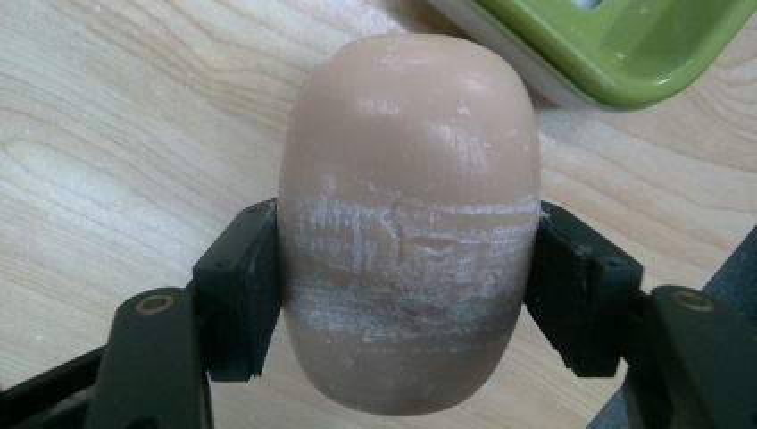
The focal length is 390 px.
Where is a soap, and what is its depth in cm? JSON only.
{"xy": [407, 213], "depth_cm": 6.9}
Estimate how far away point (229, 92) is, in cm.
12.6
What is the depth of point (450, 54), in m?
0.070
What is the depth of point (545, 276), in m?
0.083
